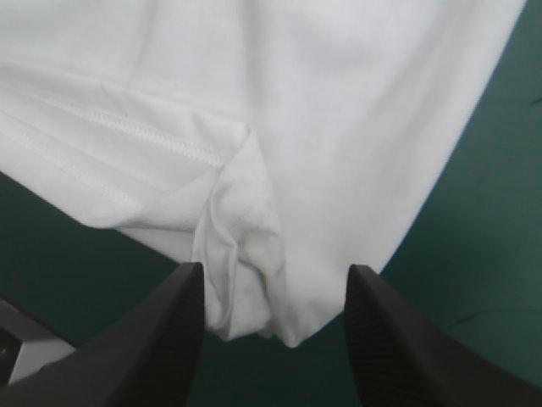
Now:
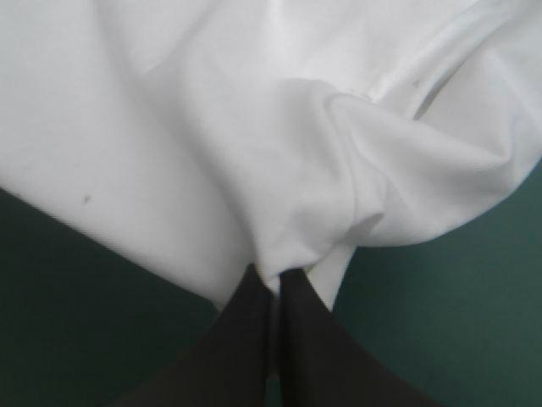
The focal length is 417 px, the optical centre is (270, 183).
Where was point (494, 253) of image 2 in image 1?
out of view
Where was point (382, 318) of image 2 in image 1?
out of view
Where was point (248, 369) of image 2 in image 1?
on the gripper
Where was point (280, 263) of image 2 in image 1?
moved
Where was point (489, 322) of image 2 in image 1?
out of view
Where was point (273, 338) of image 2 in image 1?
on the gripper
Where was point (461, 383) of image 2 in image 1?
out of view
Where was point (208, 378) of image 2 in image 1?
on the gripper
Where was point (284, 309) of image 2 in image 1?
on the gripper
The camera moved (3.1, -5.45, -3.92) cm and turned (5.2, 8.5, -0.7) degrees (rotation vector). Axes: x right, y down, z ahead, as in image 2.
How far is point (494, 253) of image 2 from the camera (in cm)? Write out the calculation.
In image 1: out of view, so can't triangulate
Estimated depth: about 18.6 cm
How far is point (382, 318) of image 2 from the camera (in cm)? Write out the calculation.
In image 1: out of view, so can't triangulate
Estimated depth: about 19.0 cm
